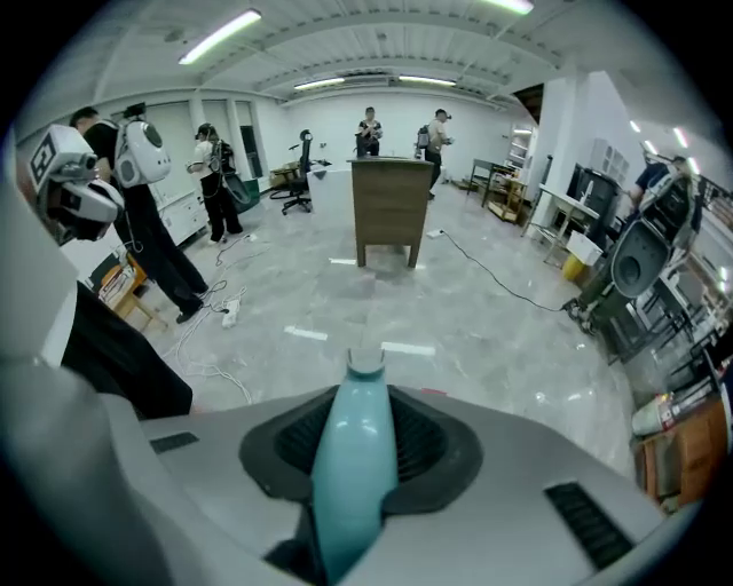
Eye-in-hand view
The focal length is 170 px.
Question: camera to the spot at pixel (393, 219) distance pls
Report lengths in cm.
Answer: The spot at pixel (393, 219) sits about 105.6 centimetres away.

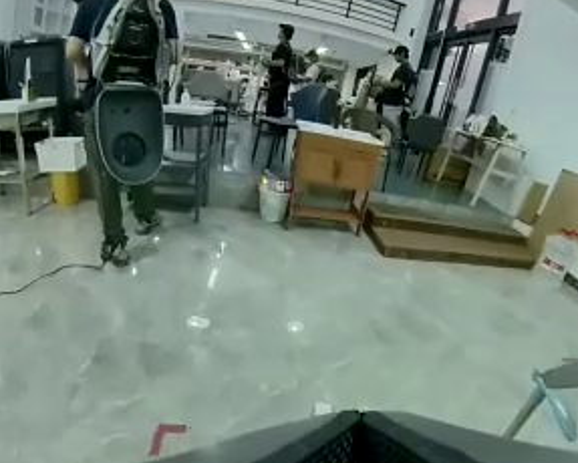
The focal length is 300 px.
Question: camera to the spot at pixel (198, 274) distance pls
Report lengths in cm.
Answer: The spot at pixel (198, 274) sits about 162.3 centimetres away.

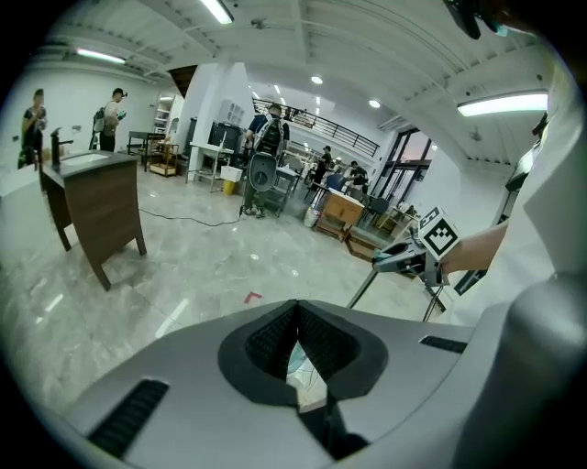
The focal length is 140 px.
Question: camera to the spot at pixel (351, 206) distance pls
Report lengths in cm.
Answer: The spot at pixel (351, 206) sits about 210.4 centimetres away.

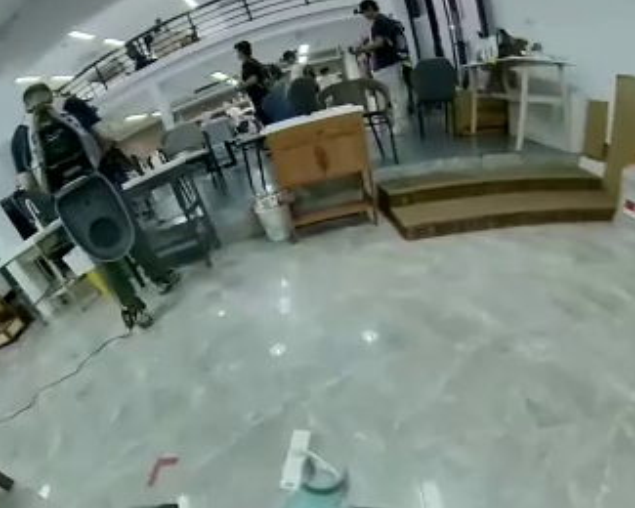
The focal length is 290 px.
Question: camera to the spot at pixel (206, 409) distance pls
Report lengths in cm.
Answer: The spot at pixel (206, 409) sits about 93.8 centimetres away.

